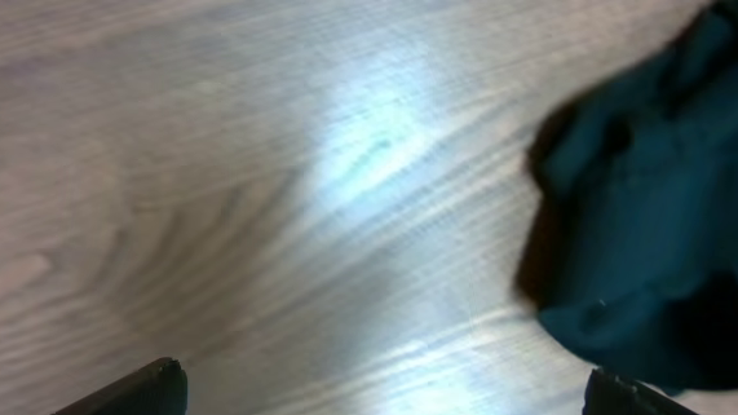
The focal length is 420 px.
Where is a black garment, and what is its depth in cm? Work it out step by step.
Location: (672, 246)
Endpoints: (668, 48), (668, 388)
Size in pixels = 388 - 48 = 340 px
Actual size ≈ 20.9 cm
Depth = focal length · actual size / size in pixels = 420 · 20.9 / 340 = 25.8 cm
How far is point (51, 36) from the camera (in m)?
0.200
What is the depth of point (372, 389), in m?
0.253
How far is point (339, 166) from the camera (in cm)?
23.2
